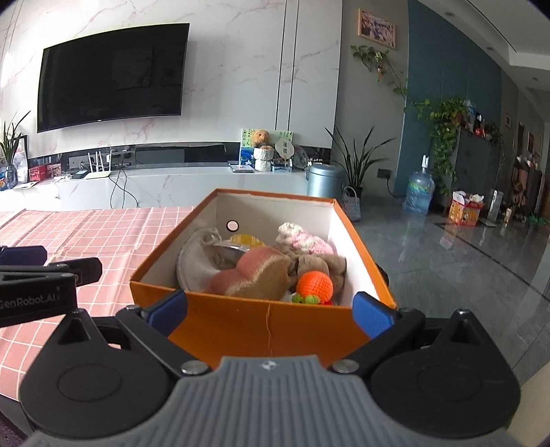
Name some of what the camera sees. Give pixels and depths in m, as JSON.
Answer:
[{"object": "brown plush toy", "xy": [318, 265], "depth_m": 0.316}, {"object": "orange cardboard box", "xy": [261, 327], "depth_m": 0.183}, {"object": "white cloth", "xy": [194, 265], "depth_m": 0.300}, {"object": "orange crocheted ball", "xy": [315, 284], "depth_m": 0.278}, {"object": "grey bin", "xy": [325, 181], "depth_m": 1.599}, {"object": "yellow packet", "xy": [246, 240], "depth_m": 0.374}]

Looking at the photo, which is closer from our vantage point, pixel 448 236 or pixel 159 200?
pixel 159 200

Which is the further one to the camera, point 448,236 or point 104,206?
point 448,236

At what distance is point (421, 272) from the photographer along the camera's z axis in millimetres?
1241

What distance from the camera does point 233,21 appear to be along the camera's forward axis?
1402mm

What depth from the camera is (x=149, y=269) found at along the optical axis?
212mm

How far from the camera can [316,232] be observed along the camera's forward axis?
463mm

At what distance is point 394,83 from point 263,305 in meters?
2.503

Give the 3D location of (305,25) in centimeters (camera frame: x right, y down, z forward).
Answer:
(26.3, -161.3, 152.5)

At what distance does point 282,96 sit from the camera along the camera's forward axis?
5.736 ft

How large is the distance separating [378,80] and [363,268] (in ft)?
7.471

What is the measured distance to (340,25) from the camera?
1.567 m

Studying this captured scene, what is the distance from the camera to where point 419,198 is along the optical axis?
85.46 inches

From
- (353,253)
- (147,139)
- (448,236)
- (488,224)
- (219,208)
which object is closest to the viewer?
(353,253)

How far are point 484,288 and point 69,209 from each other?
108.12 inches

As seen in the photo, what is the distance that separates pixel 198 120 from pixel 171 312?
183.7 centimetres

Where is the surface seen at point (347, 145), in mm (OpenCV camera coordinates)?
(648, -727, 2038)

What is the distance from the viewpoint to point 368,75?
182.4cm
